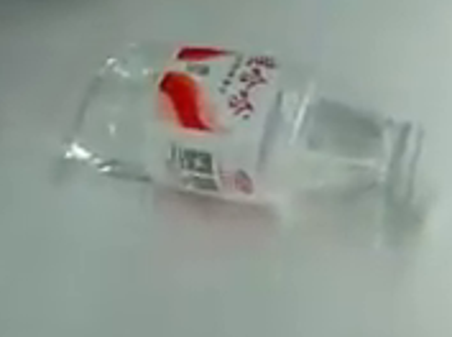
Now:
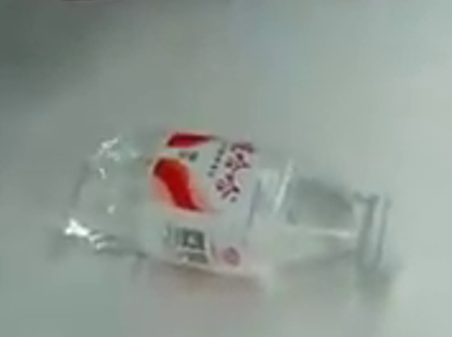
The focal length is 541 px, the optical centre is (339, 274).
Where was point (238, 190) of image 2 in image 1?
[252, 107]
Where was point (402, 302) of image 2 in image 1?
[433, 244]
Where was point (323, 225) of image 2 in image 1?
[347, 154]
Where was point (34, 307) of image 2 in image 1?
[31, 236]
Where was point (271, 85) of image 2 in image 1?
[302, 7]
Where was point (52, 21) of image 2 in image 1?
out of view
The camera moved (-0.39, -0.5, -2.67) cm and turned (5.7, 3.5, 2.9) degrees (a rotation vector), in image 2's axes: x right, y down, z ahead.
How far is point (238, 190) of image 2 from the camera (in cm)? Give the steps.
In image 1: (252, 107)
Lens distortion: too large to triangulate
Depth by eye: about 21.3 cm
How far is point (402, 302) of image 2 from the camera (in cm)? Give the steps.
In image 1: (433, 244)
Lens distortion: small
With the camera's turn undone = (433, 244) rotated by (-5.7, -3.5, -2.9) degrees = (399, 294)
Shift in y = 294 - 302 = -8 px, too small to triangulate
Depth by eye: about 25.5 cm
